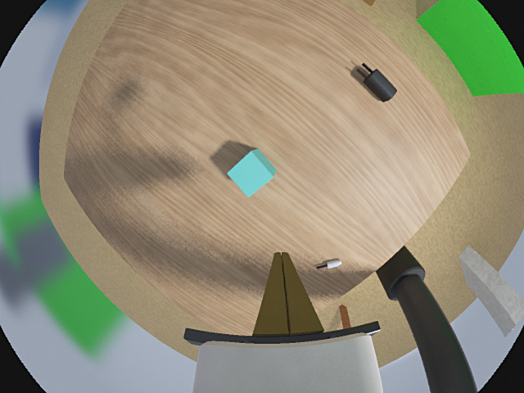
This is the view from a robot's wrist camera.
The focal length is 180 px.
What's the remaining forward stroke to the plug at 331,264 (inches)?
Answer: The plug at 331,264 is 3.4 in ahead.
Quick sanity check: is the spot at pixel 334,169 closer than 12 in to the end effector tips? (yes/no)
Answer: Yes.
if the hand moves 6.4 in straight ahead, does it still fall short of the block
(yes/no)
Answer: No.
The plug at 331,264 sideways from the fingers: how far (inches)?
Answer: It's 3.7 in right.
